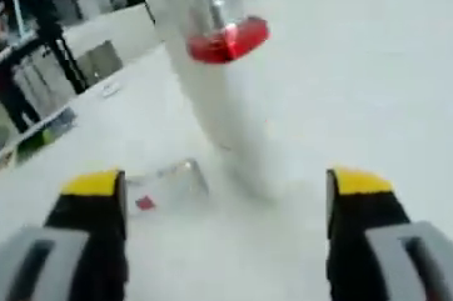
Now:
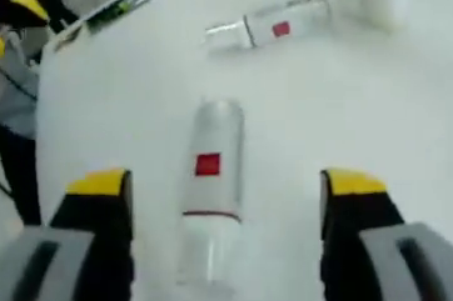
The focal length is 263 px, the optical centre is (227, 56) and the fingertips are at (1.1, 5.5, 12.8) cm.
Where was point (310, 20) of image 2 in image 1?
[178, 194]
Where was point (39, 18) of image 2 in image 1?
out of view
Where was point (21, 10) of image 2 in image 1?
out of view
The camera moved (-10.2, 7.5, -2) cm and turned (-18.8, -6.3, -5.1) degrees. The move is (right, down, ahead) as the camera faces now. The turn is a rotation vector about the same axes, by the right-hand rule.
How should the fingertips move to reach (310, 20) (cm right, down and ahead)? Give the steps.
Same point in image 1: (178, 194)
Lens distortion: too large to triangulate
Depth by eye ≈ 23.7 cm
Right of the camera ≈ 7.9 cm
Down from the camera ≈ -3.4 cm
Offset = (right, down, depth) - fingertips = (7.9, -3.4, 23.7) - (1.1, 5.5, 12.8) = (6.8, -8.9, 10.9) cm
Is that point where the fingertips would close? no
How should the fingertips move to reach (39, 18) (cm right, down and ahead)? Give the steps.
Same point in image 1: out of view, so can't triangulate
Depth by eye ≈ 18.2 cm
Right of the camera ≈ -16.2 cm
Down from the camera ≈ -3.3 cm
Offset = (right, down, depth) - fingertips = (-16.2, -3.3, 18.2) - (1.1, 5.5, 12.8) = (-17.3, -8.8, 5.4) cm
Is that point where the fingertips would close? no
